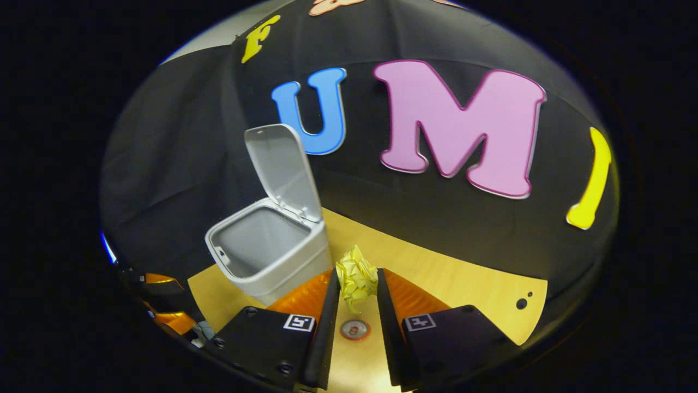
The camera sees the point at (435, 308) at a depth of 7.3 cm.
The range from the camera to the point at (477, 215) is 33.4 cm.
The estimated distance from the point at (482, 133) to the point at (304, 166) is 31.4 cm.
